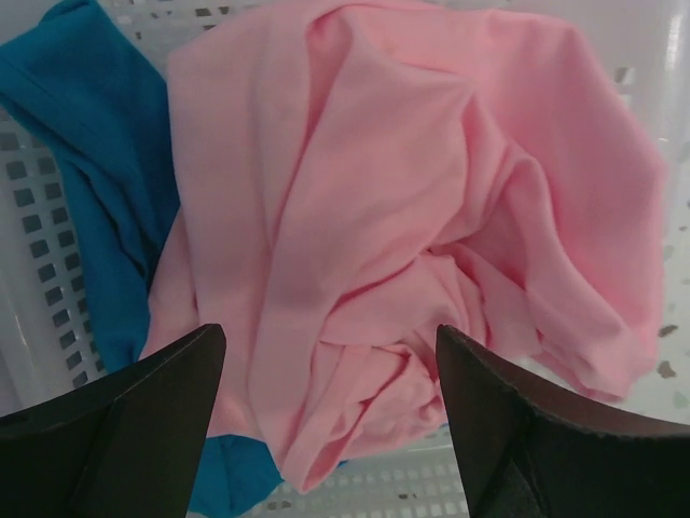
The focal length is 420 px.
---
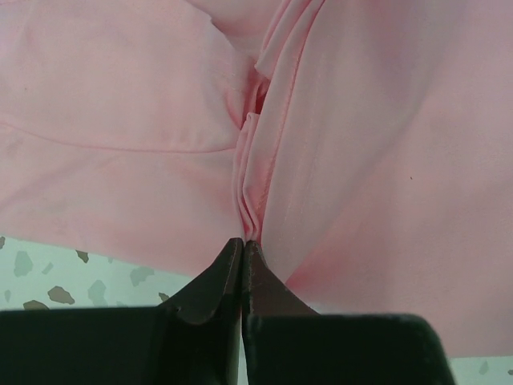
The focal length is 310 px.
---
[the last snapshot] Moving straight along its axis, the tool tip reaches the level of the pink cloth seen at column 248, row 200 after 1.2 inches.
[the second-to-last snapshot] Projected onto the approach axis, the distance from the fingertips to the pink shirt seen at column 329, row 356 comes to 1.0 inches.
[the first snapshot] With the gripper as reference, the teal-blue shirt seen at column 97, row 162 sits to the left.
